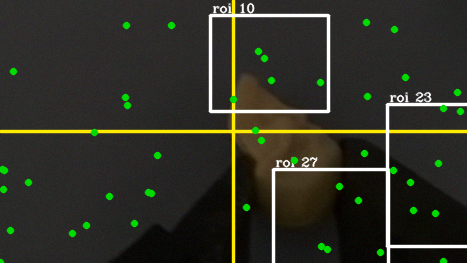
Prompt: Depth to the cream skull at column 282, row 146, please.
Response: 9.7 centimeters

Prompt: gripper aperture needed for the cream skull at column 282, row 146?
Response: 1.2 centimeters

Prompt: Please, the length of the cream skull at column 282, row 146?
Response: 2.3 centimeters

